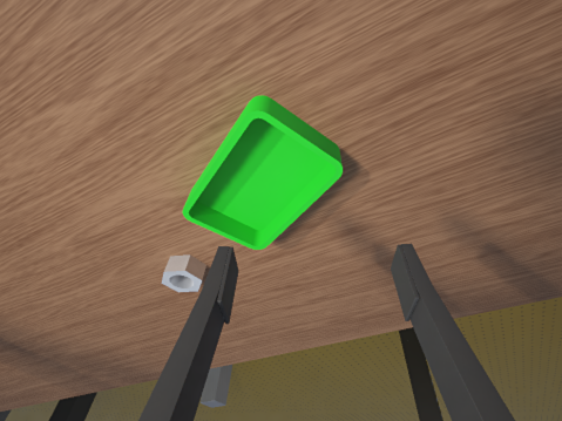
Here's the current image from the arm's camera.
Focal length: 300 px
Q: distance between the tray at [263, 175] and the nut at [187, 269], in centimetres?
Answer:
11.6 centimetres
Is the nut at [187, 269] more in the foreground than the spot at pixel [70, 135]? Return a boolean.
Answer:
False
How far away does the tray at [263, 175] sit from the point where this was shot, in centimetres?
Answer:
20.5 centimetres
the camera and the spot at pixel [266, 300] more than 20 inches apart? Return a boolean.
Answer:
False
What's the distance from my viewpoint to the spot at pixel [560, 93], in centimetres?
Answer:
15.5 centimetres
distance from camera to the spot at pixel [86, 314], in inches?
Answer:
14.2 inches
